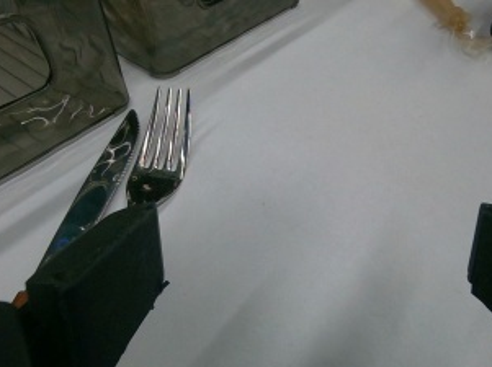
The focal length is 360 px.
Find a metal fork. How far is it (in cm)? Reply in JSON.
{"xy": [157, 173], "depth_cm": 16.6}
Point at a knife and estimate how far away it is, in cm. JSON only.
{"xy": [92, 199], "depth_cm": 15.2}
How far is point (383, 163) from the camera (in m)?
0.185
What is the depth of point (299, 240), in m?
0.153
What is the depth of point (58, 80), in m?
0.154
